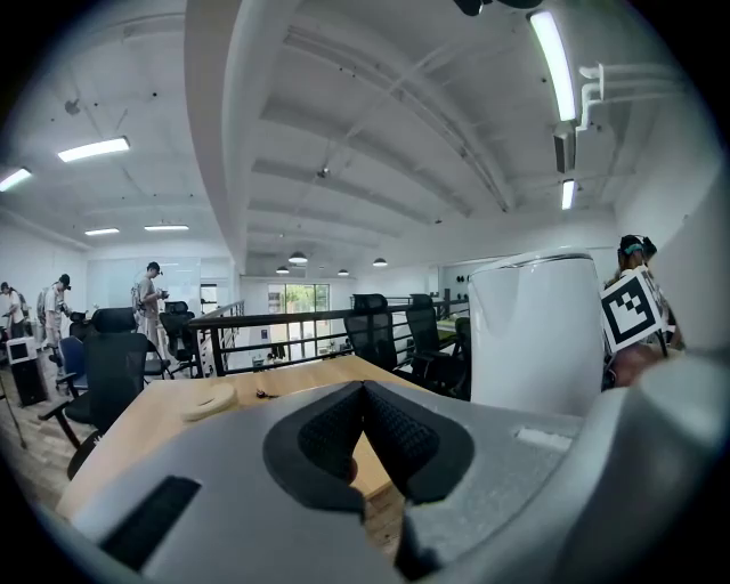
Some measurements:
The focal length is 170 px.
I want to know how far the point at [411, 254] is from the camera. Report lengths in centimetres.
594.1
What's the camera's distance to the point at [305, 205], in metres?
4.284
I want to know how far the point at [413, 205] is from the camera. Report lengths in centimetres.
460.7
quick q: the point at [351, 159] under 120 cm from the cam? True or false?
false
